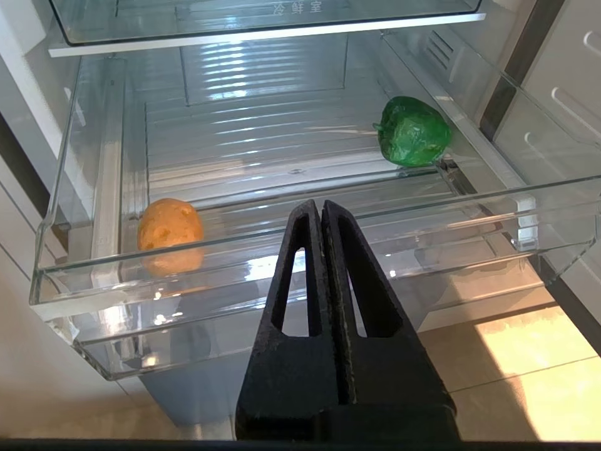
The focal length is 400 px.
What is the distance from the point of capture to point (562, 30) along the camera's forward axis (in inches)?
14.94

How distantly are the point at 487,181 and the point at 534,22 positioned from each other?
161 millimetres

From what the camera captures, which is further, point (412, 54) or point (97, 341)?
point (412, 54)

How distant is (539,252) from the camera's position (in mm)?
386

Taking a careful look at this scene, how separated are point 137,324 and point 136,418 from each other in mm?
897

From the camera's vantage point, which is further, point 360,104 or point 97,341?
point 360,104

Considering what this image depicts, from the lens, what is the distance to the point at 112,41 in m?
0.37

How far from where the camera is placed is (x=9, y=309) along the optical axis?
608 mm

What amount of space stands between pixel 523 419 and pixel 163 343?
1.15 metres

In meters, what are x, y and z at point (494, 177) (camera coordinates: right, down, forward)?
(0.212, -0.052, 0.447)

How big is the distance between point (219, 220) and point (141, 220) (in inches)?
5.40

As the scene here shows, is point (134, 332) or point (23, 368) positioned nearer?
point (134, 332)

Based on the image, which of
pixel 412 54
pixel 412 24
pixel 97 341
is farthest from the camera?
pixel 412 54

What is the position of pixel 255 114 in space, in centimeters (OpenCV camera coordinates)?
(-6.2, -15.5, 56.5)

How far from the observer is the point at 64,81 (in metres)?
0.39

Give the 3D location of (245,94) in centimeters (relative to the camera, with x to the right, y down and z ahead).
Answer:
(-7.9, -18.8, 58.2)

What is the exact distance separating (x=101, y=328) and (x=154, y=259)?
68mm

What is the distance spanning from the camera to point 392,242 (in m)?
0.30

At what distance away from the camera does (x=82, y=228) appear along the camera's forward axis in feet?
1.10

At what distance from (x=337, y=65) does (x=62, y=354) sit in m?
0.70

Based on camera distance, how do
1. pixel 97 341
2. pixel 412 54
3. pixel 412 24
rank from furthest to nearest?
pixel 412 54 → pixel 412 24 → pixel 97 341

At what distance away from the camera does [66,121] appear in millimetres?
409

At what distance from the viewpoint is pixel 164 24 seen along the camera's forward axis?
387 millimetres
